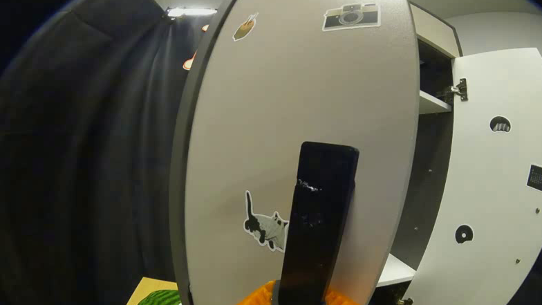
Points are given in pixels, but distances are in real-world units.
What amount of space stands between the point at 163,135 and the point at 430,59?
929 mm

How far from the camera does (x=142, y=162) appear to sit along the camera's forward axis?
2.586 ft

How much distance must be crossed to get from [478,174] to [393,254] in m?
0.310

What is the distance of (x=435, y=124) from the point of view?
0.386 metres

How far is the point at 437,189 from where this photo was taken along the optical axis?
350mm

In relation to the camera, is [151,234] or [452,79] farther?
[151,234]

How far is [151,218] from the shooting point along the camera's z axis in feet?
2.548

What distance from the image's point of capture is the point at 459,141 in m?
0.314

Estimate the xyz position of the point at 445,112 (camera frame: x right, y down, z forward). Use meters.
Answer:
(0.362, -0.118, 0.359)

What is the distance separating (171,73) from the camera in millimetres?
848

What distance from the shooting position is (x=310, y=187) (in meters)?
0.101

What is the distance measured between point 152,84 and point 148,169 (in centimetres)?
40.8

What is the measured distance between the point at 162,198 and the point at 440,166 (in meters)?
0.923

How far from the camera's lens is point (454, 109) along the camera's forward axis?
33.3 cm

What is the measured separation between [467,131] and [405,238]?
309mm

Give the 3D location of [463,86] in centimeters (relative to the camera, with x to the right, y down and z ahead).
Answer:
(37.7, -18.0, 30.6)

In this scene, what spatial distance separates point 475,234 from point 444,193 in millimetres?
119

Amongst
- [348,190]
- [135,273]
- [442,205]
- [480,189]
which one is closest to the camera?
[348,190]

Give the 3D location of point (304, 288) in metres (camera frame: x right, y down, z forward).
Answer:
(0.016, 0.081, 0.096)

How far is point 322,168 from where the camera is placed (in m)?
0.098

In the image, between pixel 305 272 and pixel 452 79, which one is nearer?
pixel 305 272

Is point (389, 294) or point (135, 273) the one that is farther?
point (135, 273)

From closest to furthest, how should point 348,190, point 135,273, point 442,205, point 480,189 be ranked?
point 348,190
point 480,189
point 442,205
point 135,273
